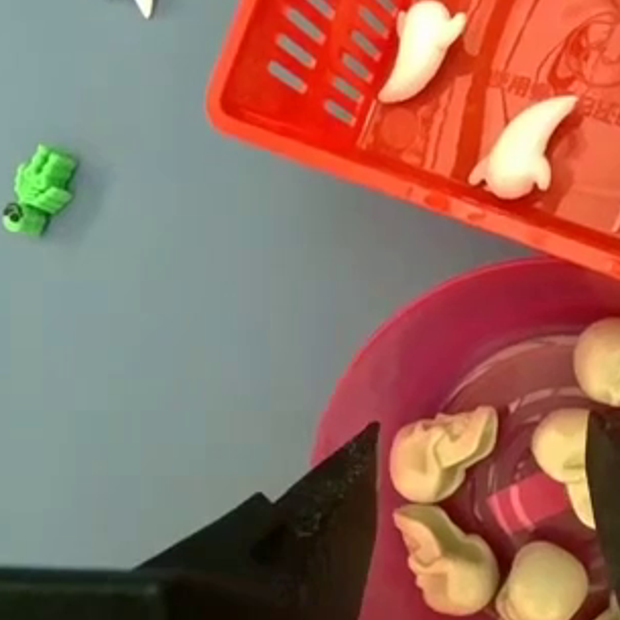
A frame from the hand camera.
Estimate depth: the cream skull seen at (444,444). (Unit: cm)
Depth: 18.0 centimeters.
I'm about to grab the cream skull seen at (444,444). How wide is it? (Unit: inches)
0.8 inches wide.
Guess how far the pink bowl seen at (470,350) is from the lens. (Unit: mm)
I'd estimate 188 millimeters.
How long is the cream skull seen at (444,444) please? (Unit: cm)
I'd put the cream skull seen at (444,444) at 3.0 centimeters.
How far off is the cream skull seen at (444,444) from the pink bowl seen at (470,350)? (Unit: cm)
About 2.8 centimeters.
